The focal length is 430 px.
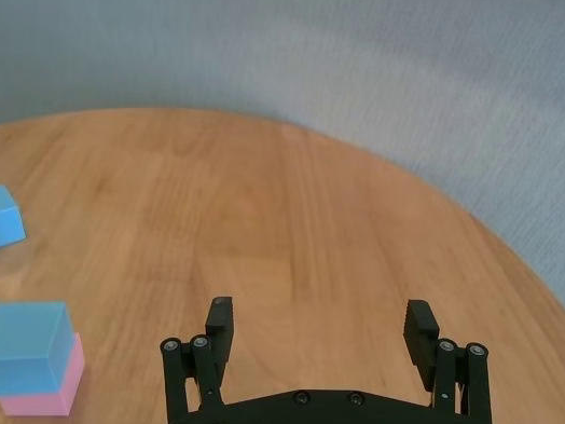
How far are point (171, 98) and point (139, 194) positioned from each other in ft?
0.897

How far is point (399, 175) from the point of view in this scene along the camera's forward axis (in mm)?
477

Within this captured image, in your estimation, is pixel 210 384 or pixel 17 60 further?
pixel 17 60

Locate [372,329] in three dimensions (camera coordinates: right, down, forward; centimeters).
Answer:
(6.4, 8.3, 30.2)

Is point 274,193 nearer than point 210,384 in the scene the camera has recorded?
No

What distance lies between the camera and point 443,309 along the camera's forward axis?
0.328 meters

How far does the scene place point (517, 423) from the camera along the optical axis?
0.263 m

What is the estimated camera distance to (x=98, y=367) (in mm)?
248

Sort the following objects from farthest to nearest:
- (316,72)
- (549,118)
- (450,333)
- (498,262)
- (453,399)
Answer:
(316,72), (549,118), (498,262), (450,333), (453,399)

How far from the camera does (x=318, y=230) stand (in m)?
0.378

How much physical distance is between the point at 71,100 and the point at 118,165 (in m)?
0.374

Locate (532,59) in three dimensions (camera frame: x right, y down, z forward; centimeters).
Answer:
(23.6, -14.4, 38.9)

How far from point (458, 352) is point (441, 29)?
0.368 m

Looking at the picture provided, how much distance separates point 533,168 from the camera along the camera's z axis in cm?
43.7

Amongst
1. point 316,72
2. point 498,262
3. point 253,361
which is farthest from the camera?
point 316,72

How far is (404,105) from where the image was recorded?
464 millimetres

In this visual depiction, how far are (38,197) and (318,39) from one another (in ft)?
1.064

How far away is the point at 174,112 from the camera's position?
19.80 inches

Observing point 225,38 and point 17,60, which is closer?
point 225,38

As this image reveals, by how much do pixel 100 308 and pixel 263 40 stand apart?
0.358 m

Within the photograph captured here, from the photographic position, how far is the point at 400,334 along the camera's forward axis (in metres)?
0.302

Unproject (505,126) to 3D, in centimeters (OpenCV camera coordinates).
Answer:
(22.9, -8.8, 42.9)

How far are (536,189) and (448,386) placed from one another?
39.8 cm
